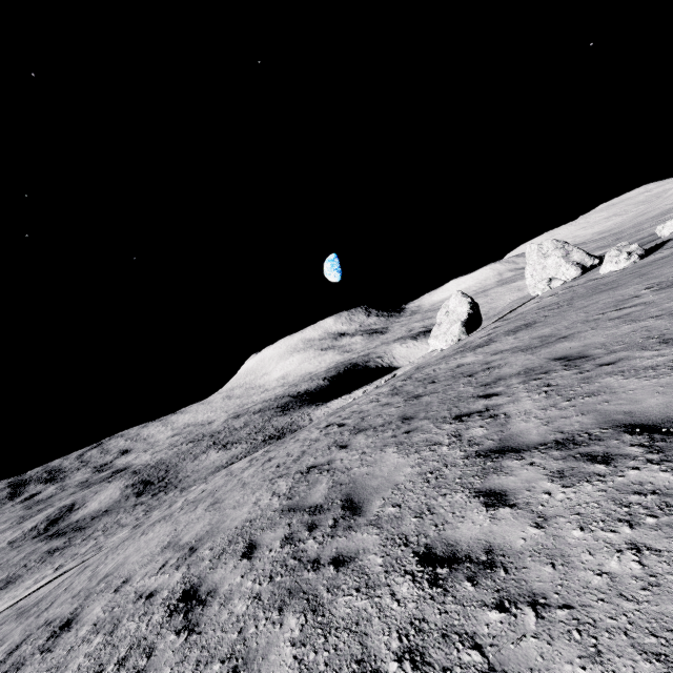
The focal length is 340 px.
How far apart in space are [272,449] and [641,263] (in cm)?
2178

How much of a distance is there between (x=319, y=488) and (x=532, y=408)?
14.6ft

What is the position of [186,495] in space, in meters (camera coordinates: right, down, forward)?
(-11.25, 11.96, 25.27)

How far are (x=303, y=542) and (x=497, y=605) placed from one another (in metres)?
3.20

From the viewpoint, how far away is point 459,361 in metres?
14.8

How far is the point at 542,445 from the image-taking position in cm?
459

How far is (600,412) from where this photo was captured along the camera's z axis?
4664 millimetres

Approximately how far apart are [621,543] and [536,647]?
1.11 meters

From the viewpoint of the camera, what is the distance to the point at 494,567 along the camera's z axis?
3027mm

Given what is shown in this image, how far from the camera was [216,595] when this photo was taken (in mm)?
4797

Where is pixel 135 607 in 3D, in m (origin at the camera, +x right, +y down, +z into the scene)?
(-3.46, 4.66, 5.79)

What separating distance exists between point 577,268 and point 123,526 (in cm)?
6265

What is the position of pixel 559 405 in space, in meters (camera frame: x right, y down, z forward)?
(3.64, 1.12, 5.48)

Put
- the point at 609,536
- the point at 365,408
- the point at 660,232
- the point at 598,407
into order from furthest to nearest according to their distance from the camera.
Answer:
the point at 660,232 > the point at 365,408 > the point at 598,407 > the point at 609,536

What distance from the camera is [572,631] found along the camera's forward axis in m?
2.24

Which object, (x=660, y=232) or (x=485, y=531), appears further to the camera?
(x=660, y=232)

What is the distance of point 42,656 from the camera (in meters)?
5.88

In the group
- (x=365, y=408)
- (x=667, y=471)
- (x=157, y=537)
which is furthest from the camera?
(x=365, y=408)

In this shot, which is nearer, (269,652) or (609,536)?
(609,536)

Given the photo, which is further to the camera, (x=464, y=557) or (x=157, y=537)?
(x=157, y=537)

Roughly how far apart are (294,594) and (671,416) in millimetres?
4826

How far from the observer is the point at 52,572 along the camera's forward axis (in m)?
35.2

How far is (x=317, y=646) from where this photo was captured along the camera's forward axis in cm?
312
